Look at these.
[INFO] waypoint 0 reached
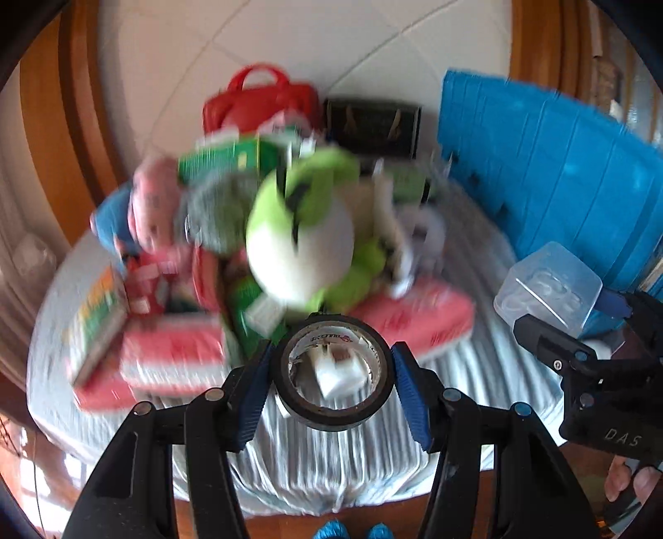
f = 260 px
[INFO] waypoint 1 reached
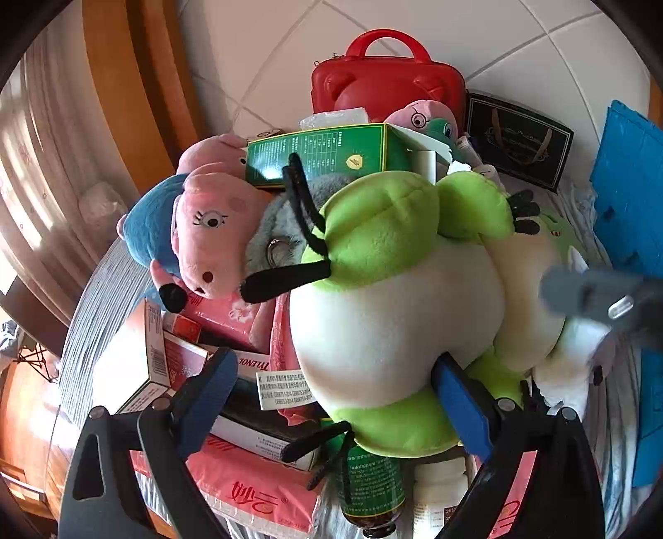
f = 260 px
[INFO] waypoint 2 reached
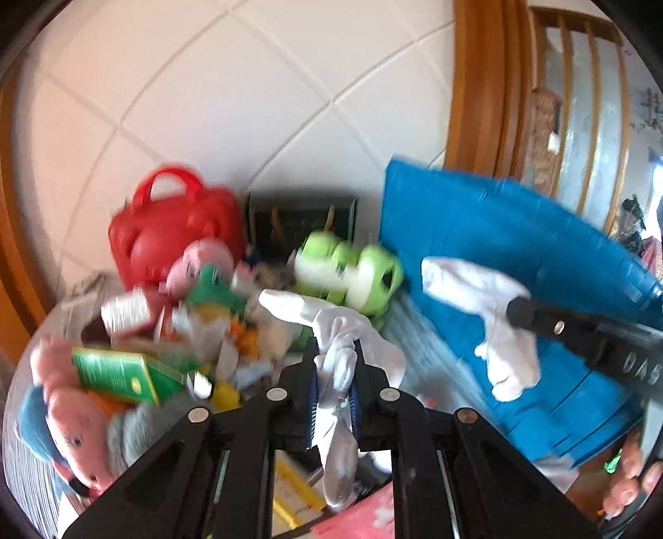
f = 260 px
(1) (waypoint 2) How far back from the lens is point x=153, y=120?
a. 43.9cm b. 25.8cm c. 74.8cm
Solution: a
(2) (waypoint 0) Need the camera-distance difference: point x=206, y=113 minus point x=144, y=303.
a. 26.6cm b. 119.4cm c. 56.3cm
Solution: a
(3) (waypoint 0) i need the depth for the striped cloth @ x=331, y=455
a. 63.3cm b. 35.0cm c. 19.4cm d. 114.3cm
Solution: c
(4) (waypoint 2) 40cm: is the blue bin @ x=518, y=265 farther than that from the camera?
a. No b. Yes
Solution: a
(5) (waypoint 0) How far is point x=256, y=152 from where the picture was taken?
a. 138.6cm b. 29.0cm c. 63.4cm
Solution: b
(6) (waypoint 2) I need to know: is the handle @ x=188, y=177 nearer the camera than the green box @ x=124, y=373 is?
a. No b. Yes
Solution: a
